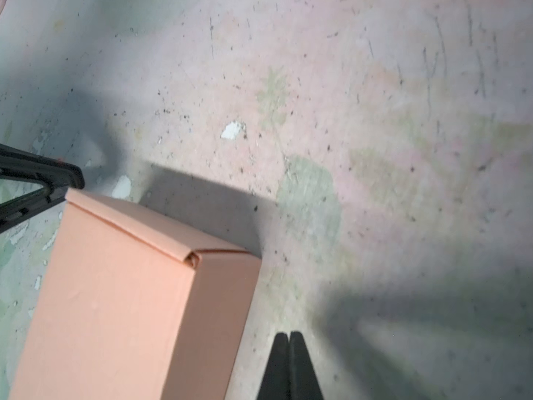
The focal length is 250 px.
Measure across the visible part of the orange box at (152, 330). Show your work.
Actual size ~ 11.0 cm
Opposite edges: (39, 299), (235, 354)
Size in pixels = sqrt((235 - 39)**2 + (354 - 299)**2) = 204 px
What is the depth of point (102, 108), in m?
0.212
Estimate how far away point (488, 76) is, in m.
0.097
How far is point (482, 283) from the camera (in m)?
0.090
